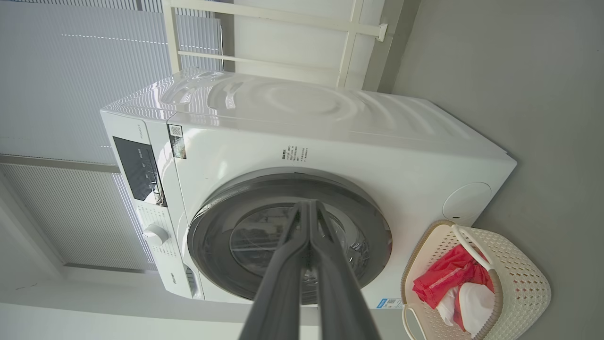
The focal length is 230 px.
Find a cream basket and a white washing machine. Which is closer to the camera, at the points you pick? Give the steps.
Cream basket: at (523, 292), depth ≈ 35.9 cm
White washing machine: at (238, 144), depth ≈ 42.7 cm
Compare the depths: 35.9 < 42.7
Closer to the camera: cream basket
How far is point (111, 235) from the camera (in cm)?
174.9
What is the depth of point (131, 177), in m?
0.470
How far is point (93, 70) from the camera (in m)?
1.178
